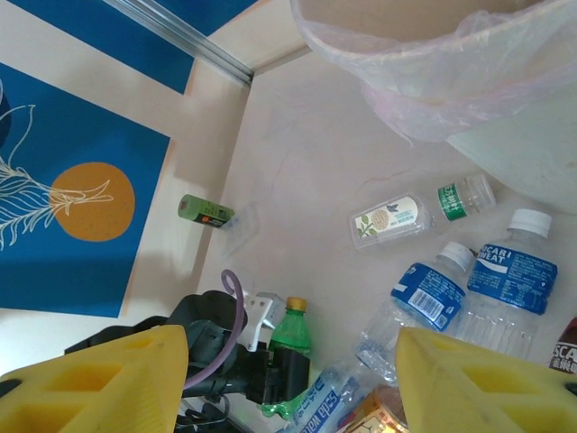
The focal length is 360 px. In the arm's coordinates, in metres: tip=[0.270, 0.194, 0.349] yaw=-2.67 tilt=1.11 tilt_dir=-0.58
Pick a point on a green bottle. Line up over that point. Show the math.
Green bottle: at (291, 334)
Spot straight below the gripper: (560, 367)
Offset right in the image ≈ -0.283 m
Offset up in the image ≈ 0.043 m
Image right, in the arm's axes = (cos(yaw), sin(yaw)) = (cos(-2.67), sin(-2.67)) = (-0.891, -0.454)
Image up, in the arm's axes = (-sin(yaw), cos(yaw)) = (0.454, -0.891)
Move = offset right × image right + offset up × image up = -0.283 × (-0.891, -0.454) + 0.043 × (0.454, -0.891) = (0.272, 0.090) m
Goal = tip + move = (0.270, 0.194) + (0.272, 0.090) = (0.542, 0.284) m
Length of the move = √(0.272² + 0.090²) = 0.287 m
Lined up to begin with (within 0.02 m)? 0.287 ≥ 0.02, so no
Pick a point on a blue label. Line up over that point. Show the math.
Blue label: at (514, 277)
Spot straight below the gripper: (560, 367)
Offset right in the image ≈ -0.004 m
Offset up in the image ≈ 0.071 m
Image right, in the arm's axes = (cos(yaw), sin(yaw)) = (cos(-2.67), sin(-2.67)) = (-0.891, -0.454)
Image up, in the arm's axes = (-sin(yaw), cos(yaw)) = (0.454, -0.891)
Move = offset right × image right + offset up × image up = -0.004 × (-0.891, -0.454) + 0.071 × (0.454, -0.891) = (0.036, -0.061) m
Goal = tip + move = (0.270, 0.194) + (0.036, -0.061) = (0.306, 0.133) m
Length of the move = √(0.036² + (-0.061)²) = 0.071 m
Lined up to begin with (within 0.02 m)? 0.071 ≥ 0.02, so no
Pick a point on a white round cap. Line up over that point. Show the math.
White round cap: at (529, 220)
Spot straight below the gripper: (560, 367)
Offset right in the image ≈ 0.015 m (measured parallel to the ground, though from here the point appears left of the landing spot)
Offset up in the image ≈ 0.122 m
Image right, in the arm's axes = (cos(yaw), sin(yaw)) = (cos(-2.67), sin(-2.67)) = (-0.891, -0.454)
Image up, in the arm's axes = (-sin(yaw), cos(yaw)) = (0.454, -0.891)
Move = offset right × image right + offset up × image up = 0.015 × (-0.891, -0.454) + 0.122 × (0.454, -0.891) = (0.042, -0.116) m
Goal = tip + move = (0.270, 0.194) + (0.042, -0.116) = (0.312, 0.078) m
Length of the move = √(0.042² + (-0.116)²) = 0.123 m
Lined up to begin with (within 0.02 m)? 0.123 ≥ 0.02, so no
